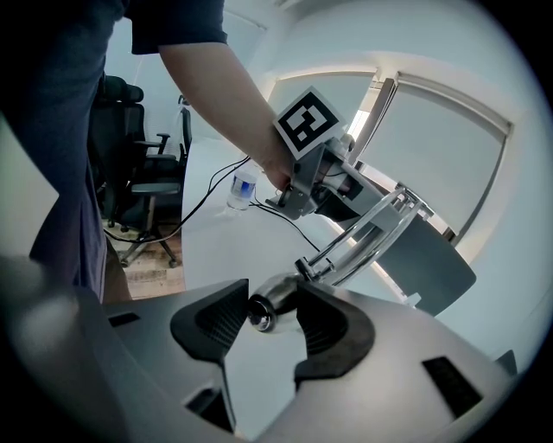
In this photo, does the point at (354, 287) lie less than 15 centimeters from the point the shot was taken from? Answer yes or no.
no

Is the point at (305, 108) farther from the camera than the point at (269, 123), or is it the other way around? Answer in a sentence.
Of the two, the point at (305, 108) and the point at (269, 123), the farther is the point at (269, 123).

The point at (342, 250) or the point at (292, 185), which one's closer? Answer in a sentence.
The point at (292, 185) and the point at (342, 250) differ in depth, and the closer of them is the point at (292, 185).

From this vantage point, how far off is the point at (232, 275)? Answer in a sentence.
The point at (232, 275) is at a depth of 23.8 centimeters.

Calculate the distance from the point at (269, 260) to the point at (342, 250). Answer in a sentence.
The actual distance between the point at (269, 260) and the point at (342, 250) is close to 30.9 centimeters.

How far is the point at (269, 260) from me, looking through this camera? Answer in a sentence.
Relative to the camera, the point at (269, 260) sits at a depth of 30.1 centimeters.

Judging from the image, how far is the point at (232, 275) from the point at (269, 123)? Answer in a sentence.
The direct distance between the point at (232, 275) and the point at (269, 123) works out to 26.6 centimeters.

